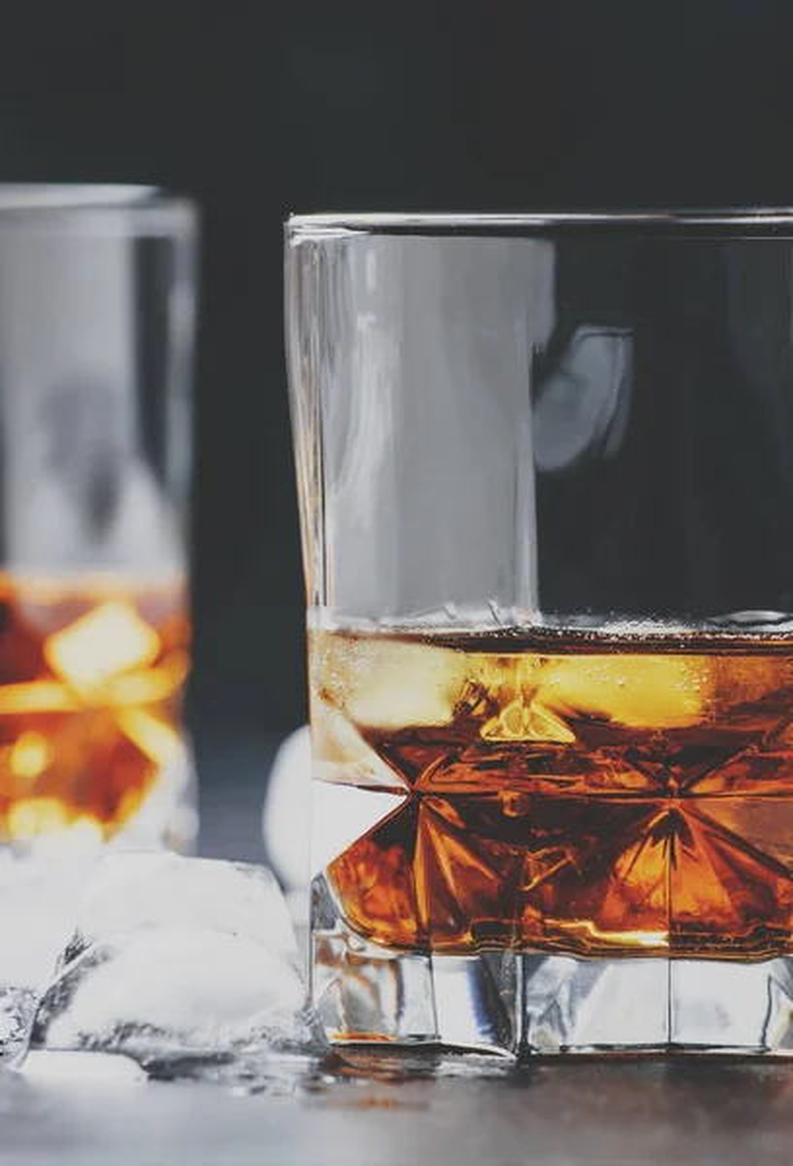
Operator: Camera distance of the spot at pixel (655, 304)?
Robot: 41 cm
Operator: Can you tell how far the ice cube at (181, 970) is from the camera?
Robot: 41 cm
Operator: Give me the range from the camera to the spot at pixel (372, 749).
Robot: 42 cm
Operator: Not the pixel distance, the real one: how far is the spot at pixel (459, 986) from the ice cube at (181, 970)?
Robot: 3 cm
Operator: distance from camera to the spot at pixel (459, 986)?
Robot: 41 cm
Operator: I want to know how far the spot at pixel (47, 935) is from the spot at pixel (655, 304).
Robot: 12 cm
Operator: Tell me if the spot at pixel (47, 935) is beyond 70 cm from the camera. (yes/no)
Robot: no
